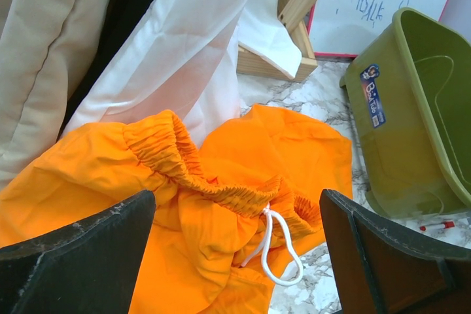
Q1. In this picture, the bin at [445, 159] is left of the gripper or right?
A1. Should be right.

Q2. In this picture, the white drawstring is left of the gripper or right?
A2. Should be right.

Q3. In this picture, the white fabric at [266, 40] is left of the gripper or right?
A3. Should be right.

